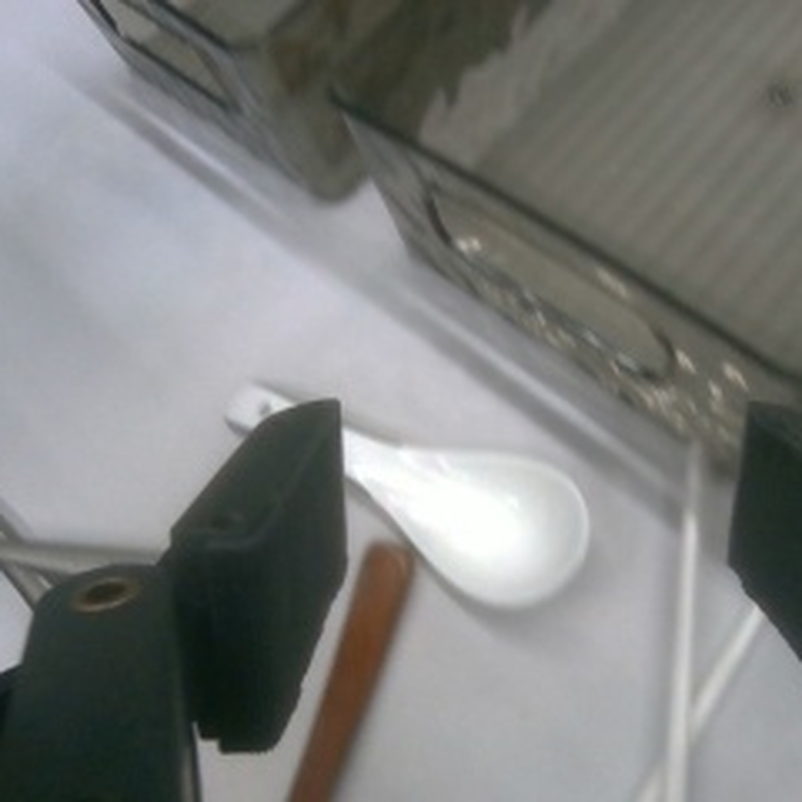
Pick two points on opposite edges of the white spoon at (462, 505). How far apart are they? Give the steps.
True size ≈ 3.9 cm
Opposite edges: (451, 582), (471, 453)
Size in pixels = sqrt((471 - 451)^2 + (582 - 453)^2) = 131 px
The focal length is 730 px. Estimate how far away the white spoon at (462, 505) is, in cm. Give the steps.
Depth = focal length * true size / size in pixels = 730 * 3.9 / 131 = 21.7 cm
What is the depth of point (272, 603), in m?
0.070
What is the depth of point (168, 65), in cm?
28.0
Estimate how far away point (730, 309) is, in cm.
23.4
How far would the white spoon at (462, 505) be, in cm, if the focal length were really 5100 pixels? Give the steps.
Depth = focal length * true size / size in pixels = 5100 * 3.9 / 131 = 151.8 cm
